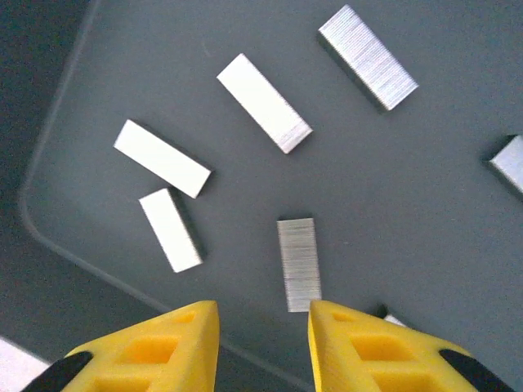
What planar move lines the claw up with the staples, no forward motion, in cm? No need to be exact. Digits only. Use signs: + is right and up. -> 0, 5
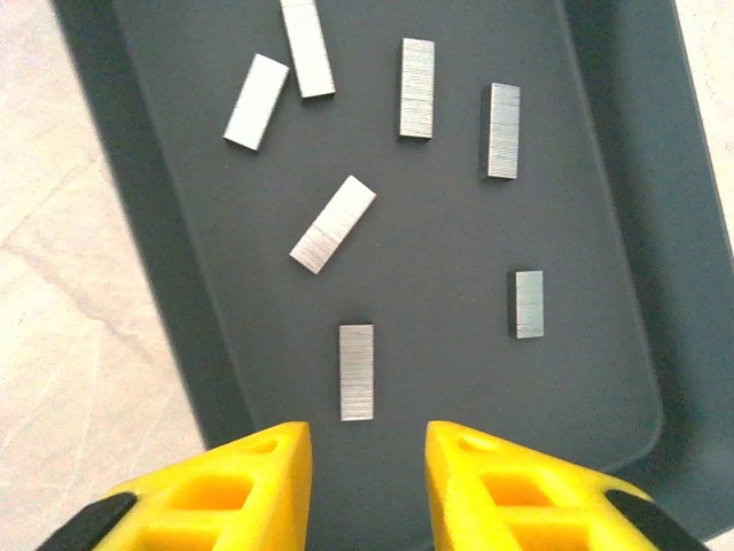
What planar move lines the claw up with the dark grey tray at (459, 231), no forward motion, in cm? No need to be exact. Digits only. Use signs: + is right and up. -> 4, 1
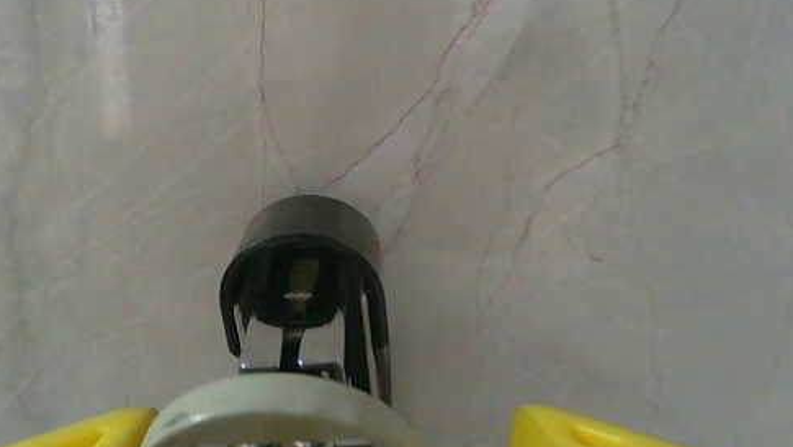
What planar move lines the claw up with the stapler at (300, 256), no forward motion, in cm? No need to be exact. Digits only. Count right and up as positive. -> -1, 2
